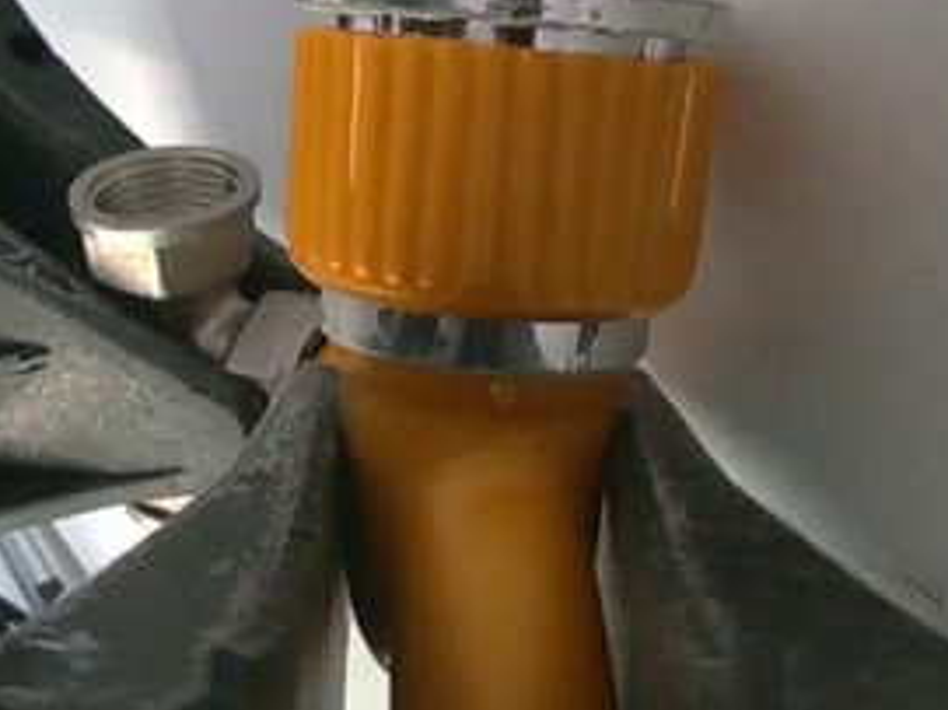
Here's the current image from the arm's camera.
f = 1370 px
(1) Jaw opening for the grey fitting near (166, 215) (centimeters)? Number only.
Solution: 2.4
